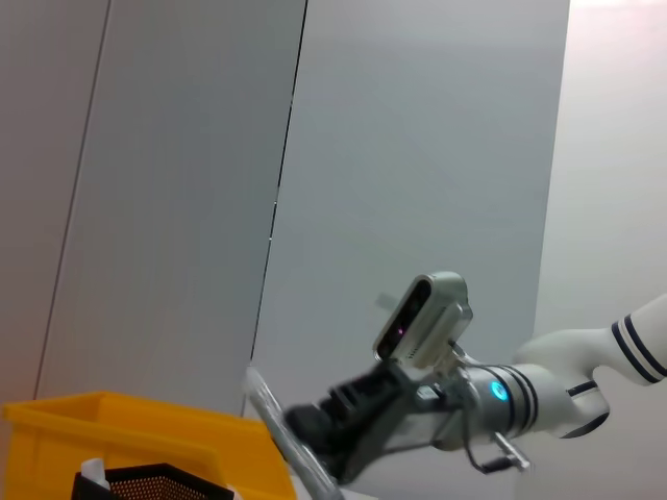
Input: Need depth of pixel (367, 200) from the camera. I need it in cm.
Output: about 94.6 centimeters
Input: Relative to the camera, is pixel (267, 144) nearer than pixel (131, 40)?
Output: no
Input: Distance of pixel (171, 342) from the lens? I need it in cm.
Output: about 78.4 centimeters
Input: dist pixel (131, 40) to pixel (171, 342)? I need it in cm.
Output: about 35.3 centimeters
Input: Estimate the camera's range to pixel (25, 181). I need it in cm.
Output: about 56.3 centimeters
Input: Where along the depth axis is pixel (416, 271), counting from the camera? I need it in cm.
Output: about 91.1 centimeters
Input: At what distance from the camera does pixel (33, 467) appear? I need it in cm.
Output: about 49.9 centimeters
